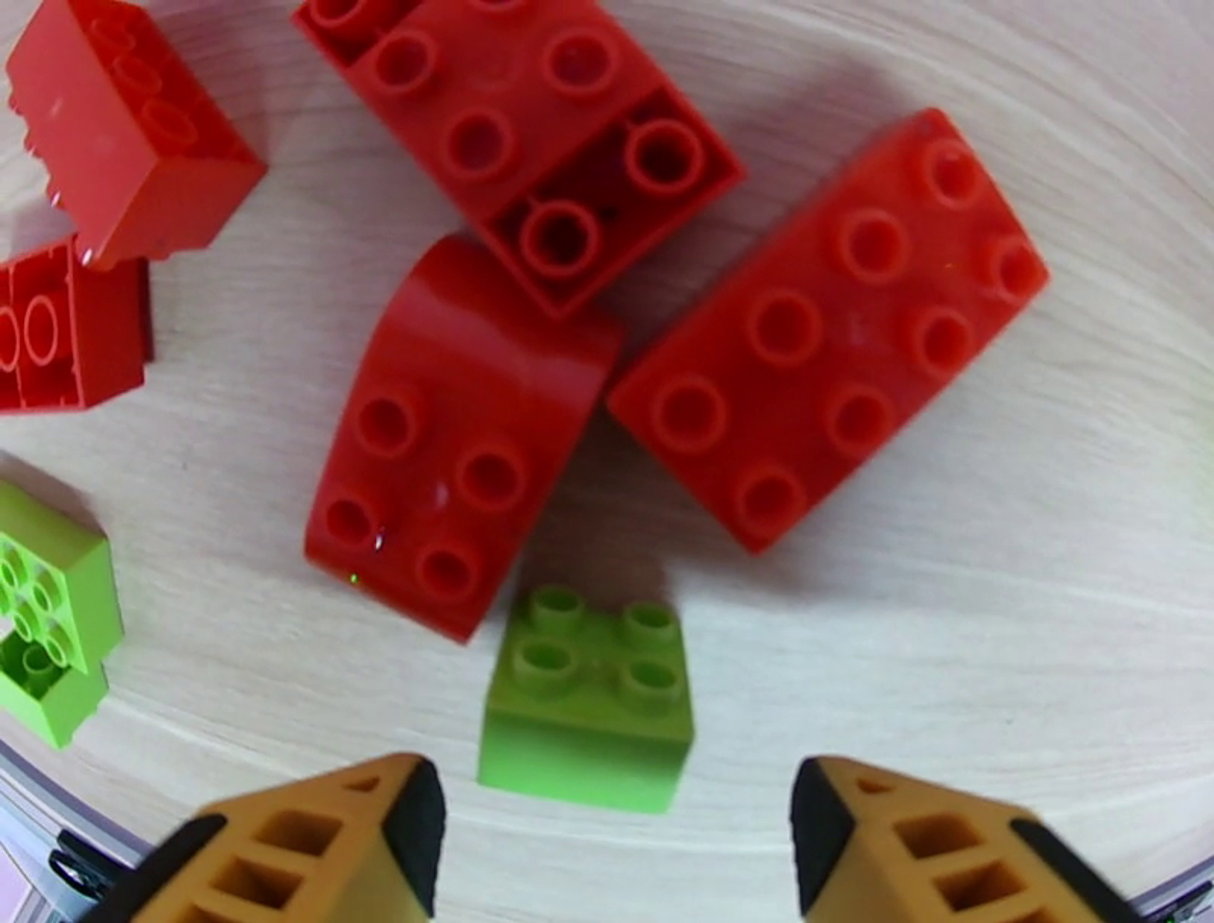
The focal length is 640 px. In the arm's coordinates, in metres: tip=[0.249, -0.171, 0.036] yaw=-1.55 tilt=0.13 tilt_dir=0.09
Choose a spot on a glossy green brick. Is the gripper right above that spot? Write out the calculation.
Glossy green brick: pixel (588, 699)
Spot straight below the gripper: (628, 787)
Gap right in the image ~ -0.007 m
Gap up in the image ~ 0.014 m
Image right, in the arm's axes = (cos(yaw), sin(yaw)) = (cos(-1.55), sin(-1.55)) = (0.021, -1.000)
Image up, in the arm's axes = (-sin(yaw), cos(yaw)) = (1.000, 0.021)
Move = gap right * image right + gap up * image up = -0.007 * (0.021, -1.000) + 0.014 * (1.000, 0.021) = (0.014, 0.007) m
Target = tip + move = (0.249, -0.171) + (0.014, 0.007) = (0.263, -0.164) m
Distance to move = sqrt(0.014**2 + 0.007**2) = 0.016 m
Lined up (within 0.02 m)? 0.016 < 0.02, so yes
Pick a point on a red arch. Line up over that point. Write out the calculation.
Red arch: pixel (456, 433)
Spot straight below the gripper: (628, 787)
Gap right in the image ~ -0.024 m
Gap up in the image ~ 0.053 m
Image right, in the arm's axes = (cos(yaw), sin(yaw)) = (cos(-1.55), sin(-1.55)) = (0.021, -1.000)
Image up, in the arm's axes = (-sin(yaw), cos(yaw)) = (1.000, 0.021)
Move = gap right * image right + gap up * image up = -0.024 * (0.021, -1.000) + 0.053 * (1.000, 0.021) = (0.052, 0.025) m
Target = tip + move = (0.249, -0.171) + (0.052, 0.025) = (0.301, -0.146) m
Distance to move = sqrt(0.052**2 + 0.025**2) = 0.058 m
Lined up already (within 0.02 m)? 0.058 >= 0.02, so no
